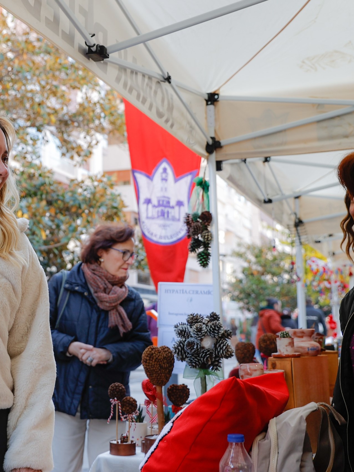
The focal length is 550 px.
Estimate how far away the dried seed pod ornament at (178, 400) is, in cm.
267.4
